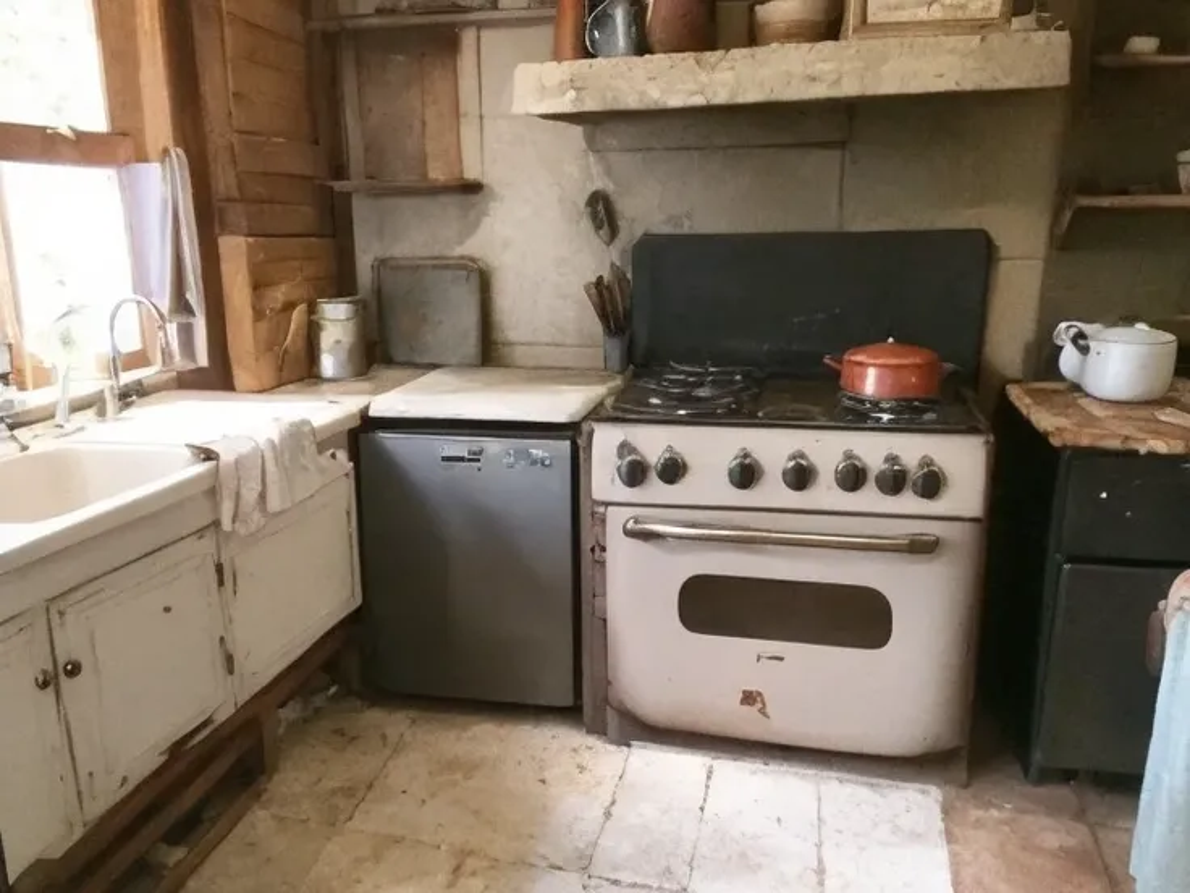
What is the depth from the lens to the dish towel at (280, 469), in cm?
191.9
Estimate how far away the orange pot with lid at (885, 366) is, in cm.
208.6
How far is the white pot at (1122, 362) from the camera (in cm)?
204.5
